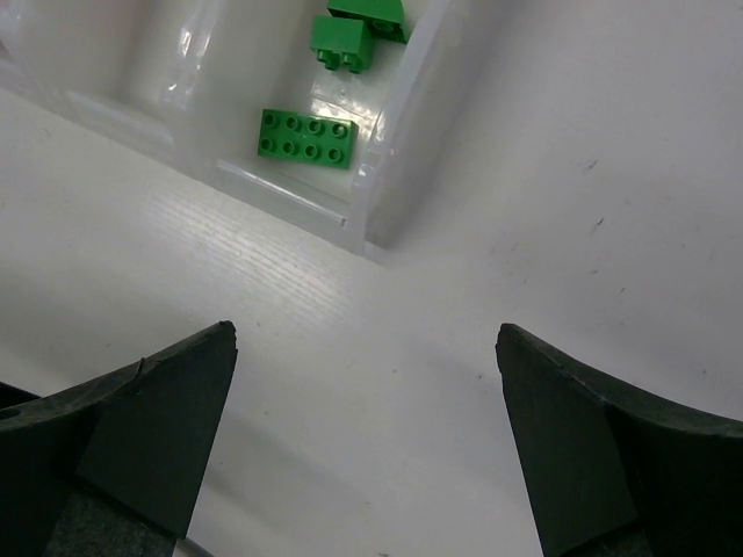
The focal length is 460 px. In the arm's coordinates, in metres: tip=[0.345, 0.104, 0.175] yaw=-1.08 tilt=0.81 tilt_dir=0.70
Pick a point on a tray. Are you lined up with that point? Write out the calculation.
Tray: pixel (401, 152)
Spot straight below the gripper: (429, 283)
Gap right in the image ~ -0.006 m
Gap up in the image ~ 0.076 m
Image right, in the arm's axes = (cos(yaw), sin(yaw)) = (cos(-1.08), sin(-1.08)) = (0.471, -0.882)
Image up, in the arm's axes = (-sin(yaw), cos(yaw)) = (0.882, 0.471)
Move = gap right * image right + gap up * image up = -0.006 * (0.471, -0.882) + 0.076 * (0.882, 0.471) = (0.064, 0.041) m
Target = tip + move = (0.345, 0.104) + (0.064, 0.041) = (0.409, 0.145) m
Length of the move = sqrt(0.064**2 + 0.041**2) = 0.076 m
Lined up (within 0.02 m)? 0.076 >= 0.02, so no
